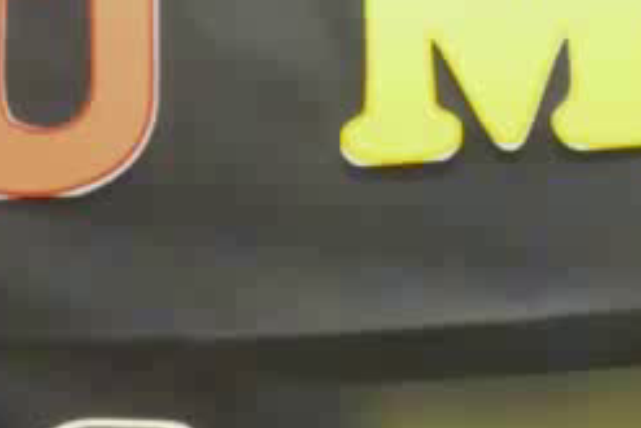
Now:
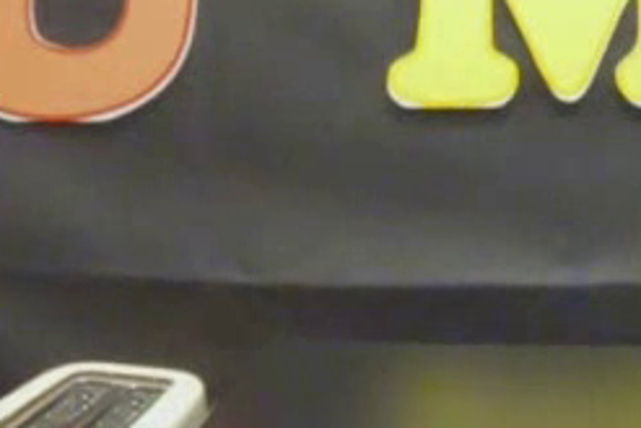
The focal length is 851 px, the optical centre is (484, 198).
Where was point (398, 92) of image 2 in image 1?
[351, 151]
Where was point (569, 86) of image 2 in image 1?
[510, 136]
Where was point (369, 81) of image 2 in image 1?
[324, 143]
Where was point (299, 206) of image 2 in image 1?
[269, 262]
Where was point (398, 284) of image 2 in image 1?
[366, 328]
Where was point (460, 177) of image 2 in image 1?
[414, 227]
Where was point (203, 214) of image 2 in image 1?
[180, 274]
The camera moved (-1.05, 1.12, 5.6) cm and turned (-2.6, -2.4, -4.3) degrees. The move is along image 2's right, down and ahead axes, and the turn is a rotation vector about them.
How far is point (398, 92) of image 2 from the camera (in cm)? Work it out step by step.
Match in image 1: (351, 151)
Lens distortion: too large to triangulate
Depth by eye: about 70.8 cm
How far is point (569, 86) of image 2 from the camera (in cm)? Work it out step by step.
Match in image 1: (510, 136)
Lens distortion: too large to triangulate
Depth by eye: about 71.8 cm
